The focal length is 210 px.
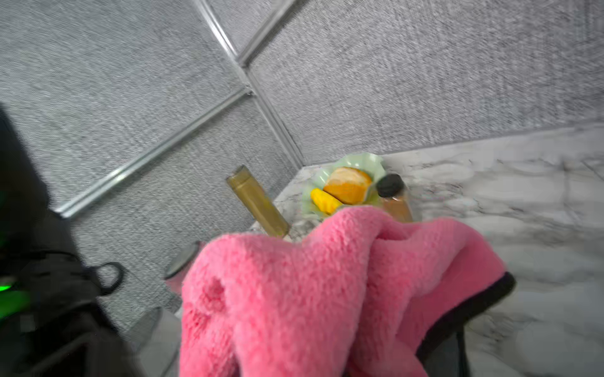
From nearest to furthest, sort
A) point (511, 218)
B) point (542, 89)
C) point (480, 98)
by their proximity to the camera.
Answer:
point (511, 218), point (542, 89), point (480, 98)

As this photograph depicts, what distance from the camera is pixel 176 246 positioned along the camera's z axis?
0.68 m

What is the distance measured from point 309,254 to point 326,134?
0.77 meters

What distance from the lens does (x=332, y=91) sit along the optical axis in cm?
66.5

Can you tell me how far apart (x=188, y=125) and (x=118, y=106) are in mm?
180

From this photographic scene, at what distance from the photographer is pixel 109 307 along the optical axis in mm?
588

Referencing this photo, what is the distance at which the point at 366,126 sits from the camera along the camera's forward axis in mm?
661

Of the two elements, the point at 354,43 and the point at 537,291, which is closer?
the point at 537,291

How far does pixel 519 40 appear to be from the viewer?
35.6 centimetres

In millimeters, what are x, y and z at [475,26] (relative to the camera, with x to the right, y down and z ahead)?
(328, -265, 381)

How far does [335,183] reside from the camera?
20.09 inches

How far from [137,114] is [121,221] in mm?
295

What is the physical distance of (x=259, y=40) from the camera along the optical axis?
67.9cm

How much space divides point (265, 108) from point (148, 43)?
0.41 meters

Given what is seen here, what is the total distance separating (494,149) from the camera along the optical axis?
1.346 ft

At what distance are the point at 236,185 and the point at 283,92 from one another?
0.45m

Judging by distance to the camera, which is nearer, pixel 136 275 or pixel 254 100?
pixel 136 275

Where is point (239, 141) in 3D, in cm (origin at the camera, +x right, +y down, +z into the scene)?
(-20.9, -14.7, 80.3)

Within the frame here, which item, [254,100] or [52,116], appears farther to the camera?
[254,100]

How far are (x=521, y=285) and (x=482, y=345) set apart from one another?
0.08 meters

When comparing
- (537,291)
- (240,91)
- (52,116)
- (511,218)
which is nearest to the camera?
(537,291)

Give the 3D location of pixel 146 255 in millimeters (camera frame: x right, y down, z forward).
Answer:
(-445, 203, 637)

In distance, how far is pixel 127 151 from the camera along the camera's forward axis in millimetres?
608
